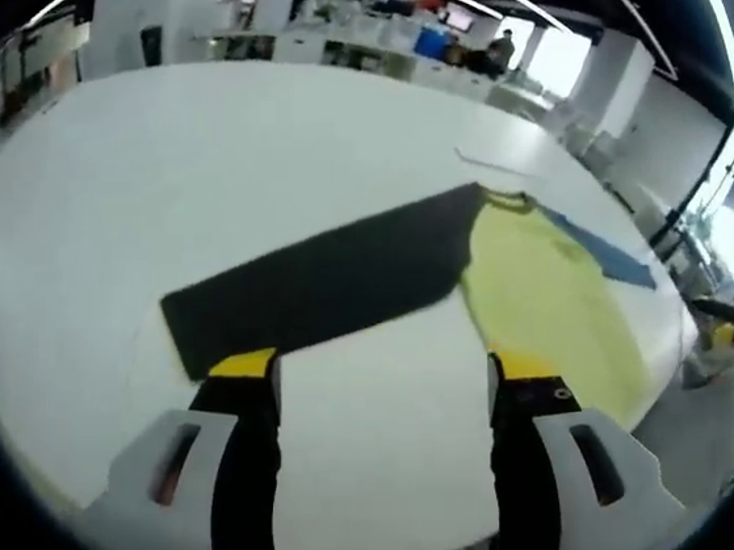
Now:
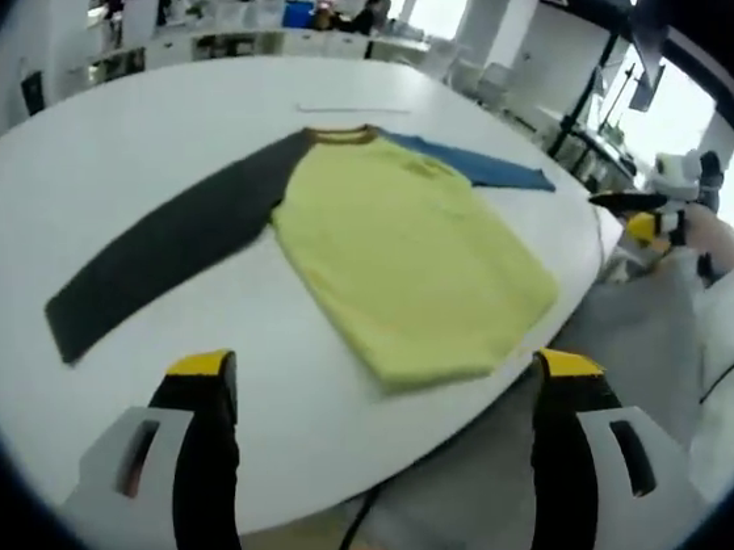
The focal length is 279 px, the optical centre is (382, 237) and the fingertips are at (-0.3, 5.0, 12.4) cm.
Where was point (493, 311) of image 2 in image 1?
[604, 397]
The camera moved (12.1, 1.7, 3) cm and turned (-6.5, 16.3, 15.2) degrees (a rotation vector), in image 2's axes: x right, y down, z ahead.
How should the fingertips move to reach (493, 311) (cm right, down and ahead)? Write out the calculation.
Match in image 1: (604, 397)
Lens distortion: too large to triangulate
Estimated depth ≈ 27.3 cm
Right of the camera ≈ 11.7 cm
Down from the camera ≈ 7.9 cm
Offset = (right, down, depth) - fingertips = (11.7, 7.9, 27.3) - (-0.3, 5.0, 12.4) = (12.0, 2.9, 14.9) cm
Between the fingers? no
